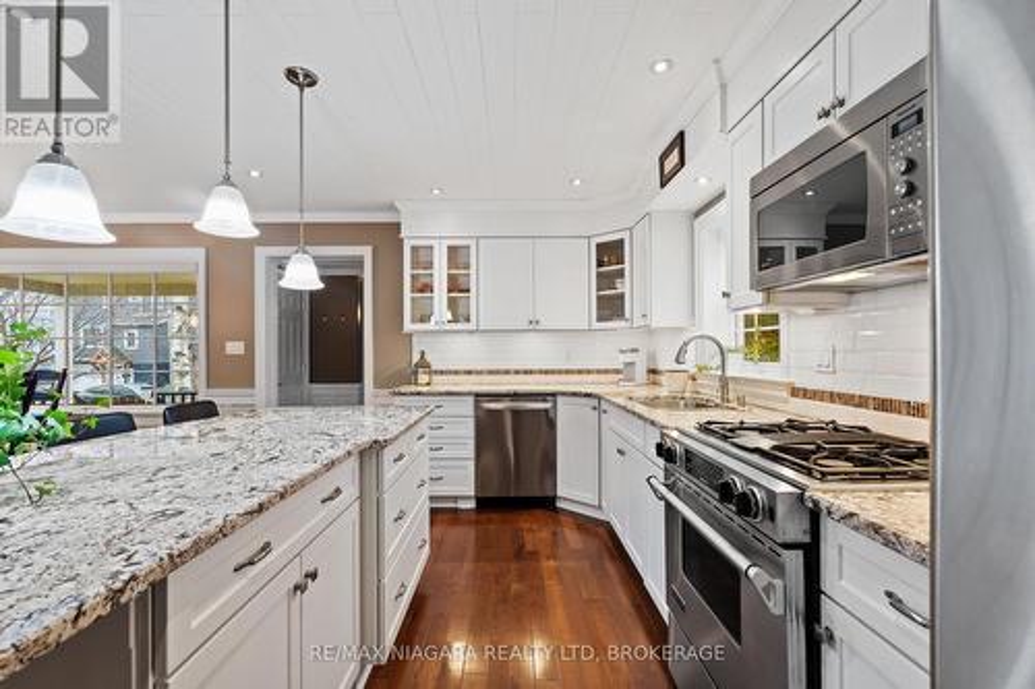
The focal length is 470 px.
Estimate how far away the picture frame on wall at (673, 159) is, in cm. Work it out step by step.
Edge pixels: (683, 130), (660, 188)
True size ≈ 35.9 cm
Size in pixels = sqrt((683 - 660)^2 + (188 - 130)^2) = 62 px
Depth = focal length * true size / size in pixels = 470 * 35.9 / 62 = 272.1 cm
